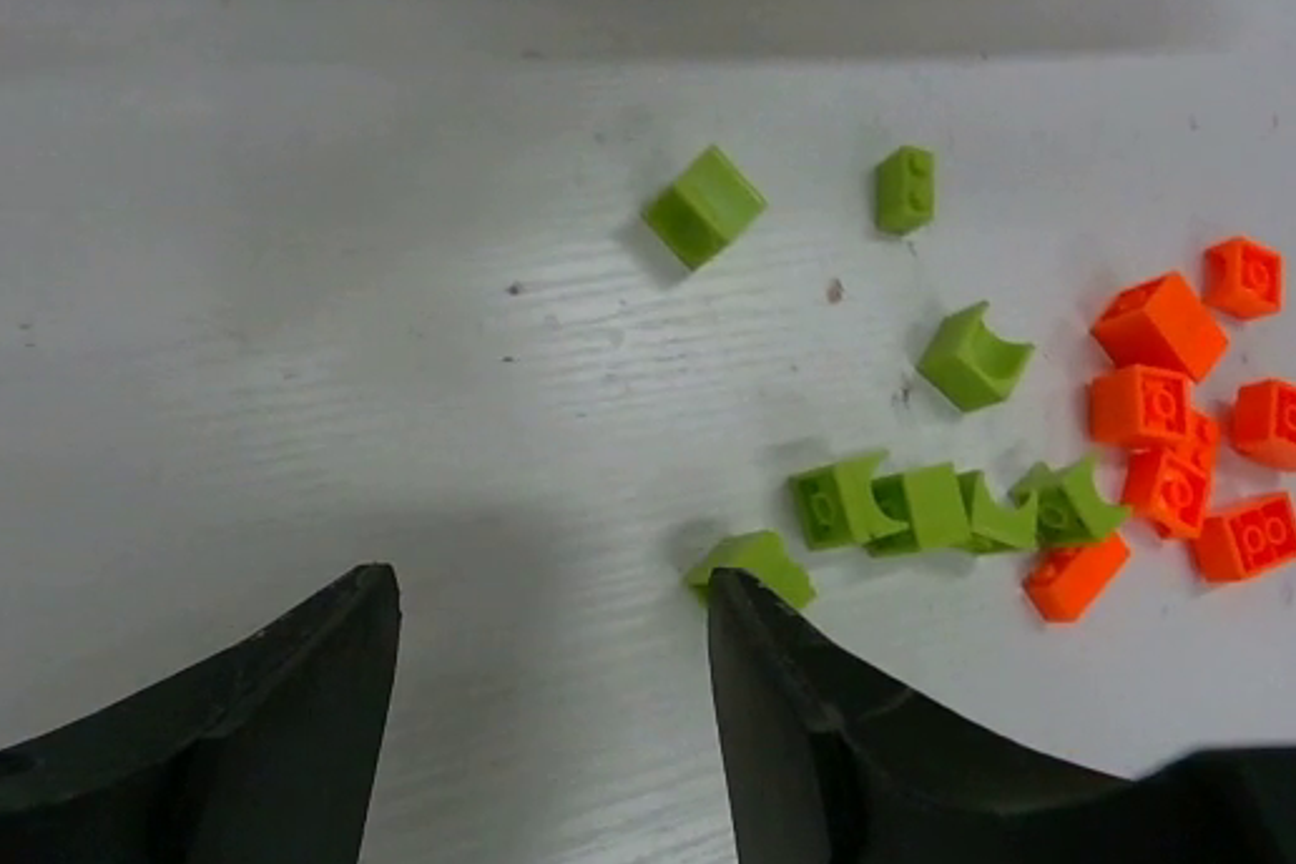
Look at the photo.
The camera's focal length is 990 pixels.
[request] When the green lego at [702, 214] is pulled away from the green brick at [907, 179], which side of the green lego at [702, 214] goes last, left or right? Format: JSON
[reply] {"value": "right"}
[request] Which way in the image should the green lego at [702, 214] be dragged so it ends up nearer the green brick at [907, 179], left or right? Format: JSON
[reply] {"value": "right"}
